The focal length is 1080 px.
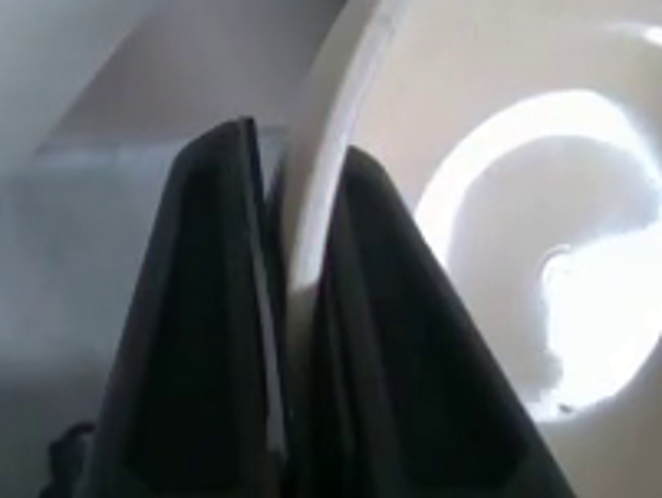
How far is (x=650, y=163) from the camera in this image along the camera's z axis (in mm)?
176

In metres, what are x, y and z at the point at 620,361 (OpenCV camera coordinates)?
(0.046, 0.018, 0.180)

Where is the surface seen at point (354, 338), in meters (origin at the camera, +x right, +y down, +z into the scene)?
(0.002, 0.007, 0.089)

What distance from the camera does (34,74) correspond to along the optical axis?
0.57 m

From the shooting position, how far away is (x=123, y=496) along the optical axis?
0.07m

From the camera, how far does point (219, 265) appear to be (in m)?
0.09

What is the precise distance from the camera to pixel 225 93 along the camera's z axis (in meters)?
0.78

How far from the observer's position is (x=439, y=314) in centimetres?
9.2

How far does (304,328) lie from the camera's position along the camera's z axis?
96 mm

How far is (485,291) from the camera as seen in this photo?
0.17 meters

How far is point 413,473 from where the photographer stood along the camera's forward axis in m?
0.08

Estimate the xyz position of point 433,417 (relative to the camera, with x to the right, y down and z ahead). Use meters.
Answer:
(0.008, 0.013, 0.084)
